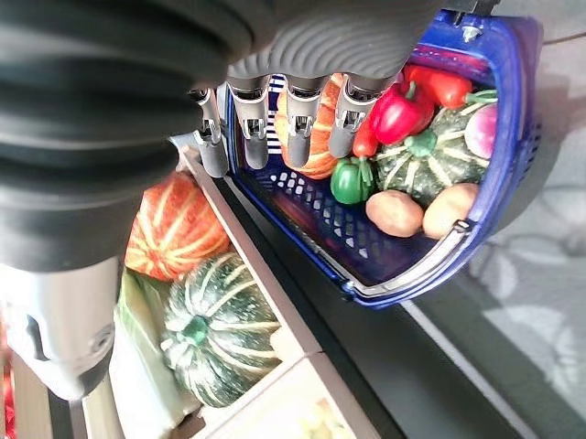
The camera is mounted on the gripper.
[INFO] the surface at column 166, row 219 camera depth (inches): 18.3
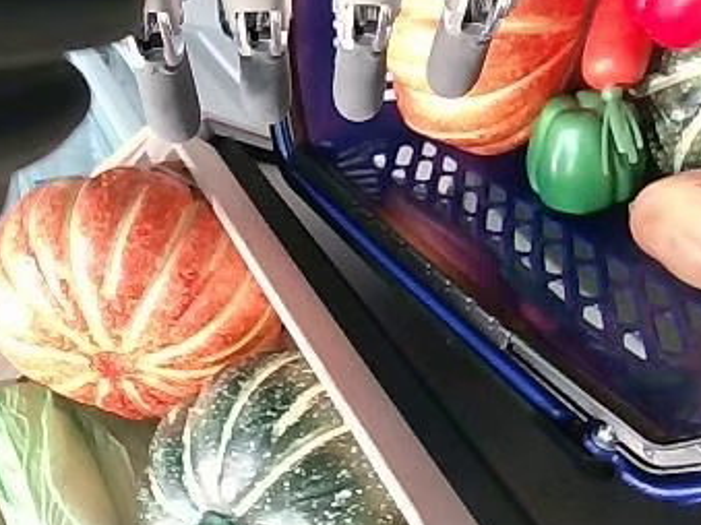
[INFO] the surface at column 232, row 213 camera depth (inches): 18.5
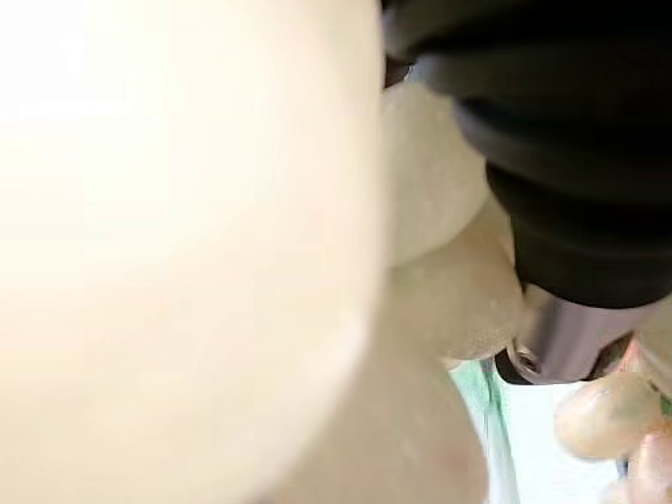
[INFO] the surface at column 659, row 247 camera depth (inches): 2.7
